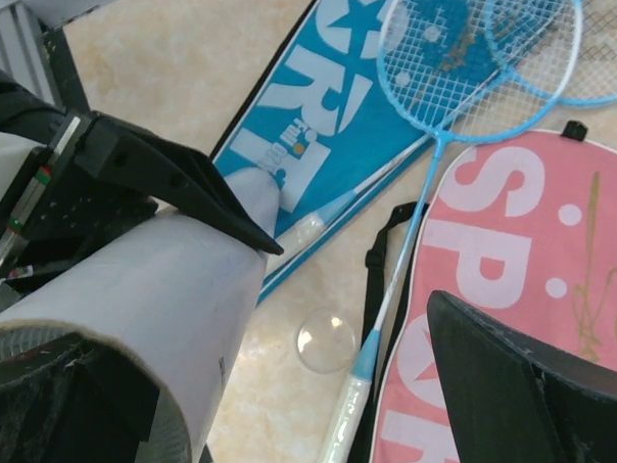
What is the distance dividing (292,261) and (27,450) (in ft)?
1.332

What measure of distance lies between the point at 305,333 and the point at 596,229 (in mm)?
300

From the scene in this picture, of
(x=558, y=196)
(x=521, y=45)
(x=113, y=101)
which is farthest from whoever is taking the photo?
(x=113, y=101)

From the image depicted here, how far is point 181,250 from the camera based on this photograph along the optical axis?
0.175 metres

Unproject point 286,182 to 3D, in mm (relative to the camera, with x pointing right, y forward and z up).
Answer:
(-24, 480, 53)

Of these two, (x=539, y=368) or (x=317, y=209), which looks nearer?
(x=539, y=368)

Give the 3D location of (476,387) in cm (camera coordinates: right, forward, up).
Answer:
(4.1, 10.5, -3.8)

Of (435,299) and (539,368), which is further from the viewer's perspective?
(435,299)

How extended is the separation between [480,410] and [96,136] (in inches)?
6.38

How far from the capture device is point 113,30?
0.566m

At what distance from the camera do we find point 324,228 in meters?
0.465

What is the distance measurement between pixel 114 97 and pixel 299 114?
23.9 cm

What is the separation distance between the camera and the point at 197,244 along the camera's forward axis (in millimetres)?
193

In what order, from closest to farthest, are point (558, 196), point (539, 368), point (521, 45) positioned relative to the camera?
point (539, 368) → point (558, 196) → point (521, 45)

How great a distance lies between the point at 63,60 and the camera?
1.890 feet

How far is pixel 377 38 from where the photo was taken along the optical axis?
1.609ft

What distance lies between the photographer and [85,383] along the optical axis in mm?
89

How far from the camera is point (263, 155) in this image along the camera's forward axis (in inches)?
19.24

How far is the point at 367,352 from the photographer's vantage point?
1.407 ft

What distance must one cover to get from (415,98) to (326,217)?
15.8cm

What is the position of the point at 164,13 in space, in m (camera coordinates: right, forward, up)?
(-0.182, 0.561, 0.276)

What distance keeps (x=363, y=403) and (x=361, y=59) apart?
0.362m
